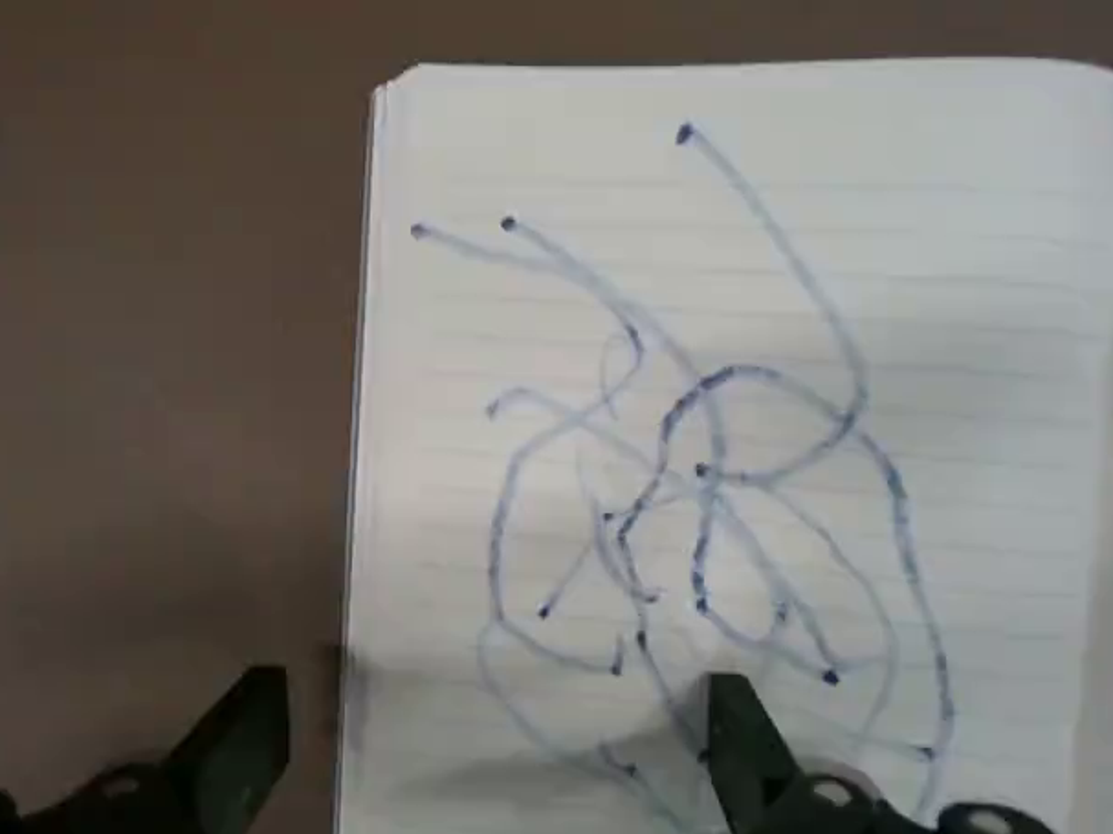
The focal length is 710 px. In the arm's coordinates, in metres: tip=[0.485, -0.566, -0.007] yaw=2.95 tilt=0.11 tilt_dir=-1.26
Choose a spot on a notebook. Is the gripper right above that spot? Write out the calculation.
Notebook: pixel (738, 385)
Going straight down, the gripper lands at: (501, 680)
Offset right in the image ~ 0.048 m
Offset up in the image ~ 0.063 m
Image right, in the arm's axes = (cos(yaw), sin(yaw)) = (cos(2.95), sin(2.95)) = (-0.982, 0.190)
Image up, in the arm's axes = (-sin(yaw), cos(yaw)) = (-0.190, -0.982)
Move = offset right * image right + offset up * image up = 0.048 * (-0.982, 0.190) + 0.063 * (-0.190, -0.982) = (-0.059, -0.053) m
Target = tip + move = (0.485, -0.566) + (-0.059, -0.053) = (0.426, -0.619) m
Length of the move = sqrt((-0.059)**2 + (-0.053)**2) = 0.079 m
Lined up (within 0.02 m)? 0.079 >= 0.02, so no
